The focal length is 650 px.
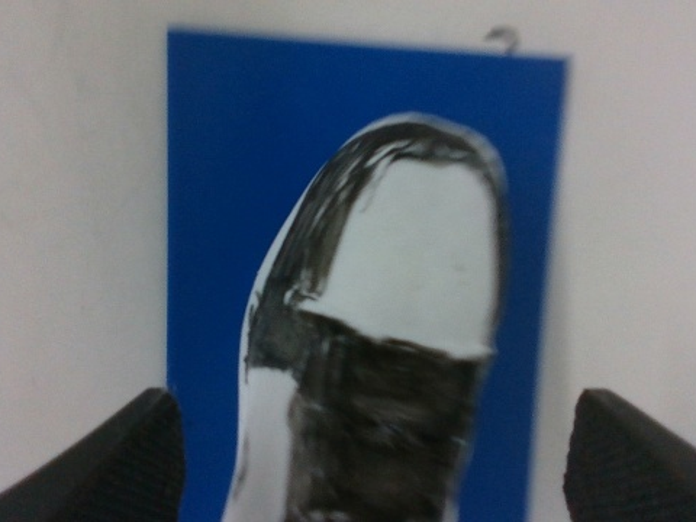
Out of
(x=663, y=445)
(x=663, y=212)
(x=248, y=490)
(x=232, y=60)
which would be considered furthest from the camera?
(x=663, y=212)

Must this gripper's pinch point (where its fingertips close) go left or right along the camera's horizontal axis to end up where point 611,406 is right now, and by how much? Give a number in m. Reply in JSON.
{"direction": "right", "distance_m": 0.038}

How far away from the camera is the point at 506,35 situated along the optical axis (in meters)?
0.165

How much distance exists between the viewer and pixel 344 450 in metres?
0.112

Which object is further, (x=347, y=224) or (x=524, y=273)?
(x=524, y=273)

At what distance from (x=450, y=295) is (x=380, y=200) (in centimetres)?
2.1

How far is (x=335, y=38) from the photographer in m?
0.157

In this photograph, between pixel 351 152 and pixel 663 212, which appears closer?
pixel 351 152

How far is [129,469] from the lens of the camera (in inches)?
3.59

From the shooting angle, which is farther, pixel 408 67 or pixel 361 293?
pixel 408 67

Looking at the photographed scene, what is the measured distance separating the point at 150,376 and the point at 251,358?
0.153 ft

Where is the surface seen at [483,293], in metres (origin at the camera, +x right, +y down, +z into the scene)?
(0.025, 0.006, 0.120)

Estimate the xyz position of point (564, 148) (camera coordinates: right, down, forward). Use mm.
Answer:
(55, -29, 170)

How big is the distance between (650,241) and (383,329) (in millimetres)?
98

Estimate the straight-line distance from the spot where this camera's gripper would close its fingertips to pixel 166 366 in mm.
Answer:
61

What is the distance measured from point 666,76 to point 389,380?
0.386 feet

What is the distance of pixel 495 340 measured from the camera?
169 millimetres

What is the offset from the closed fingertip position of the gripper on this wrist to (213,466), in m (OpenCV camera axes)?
(-0.037, 0.017, 0.039)

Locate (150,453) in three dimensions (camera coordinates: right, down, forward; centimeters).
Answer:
(-3.0, 2.9, 9.9)

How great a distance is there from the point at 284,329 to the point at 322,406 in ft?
0.049

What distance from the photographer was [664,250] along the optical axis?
0.177 m

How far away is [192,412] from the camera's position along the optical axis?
156 millimetres

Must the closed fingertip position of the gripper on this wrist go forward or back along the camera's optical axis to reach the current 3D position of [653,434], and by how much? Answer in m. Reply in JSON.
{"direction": "back", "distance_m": 0.020}

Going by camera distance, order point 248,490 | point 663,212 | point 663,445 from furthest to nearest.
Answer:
point 663,212
point 248,490
point 663,445

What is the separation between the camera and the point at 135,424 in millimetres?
98

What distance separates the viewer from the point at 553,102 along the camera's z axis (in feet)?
0.553
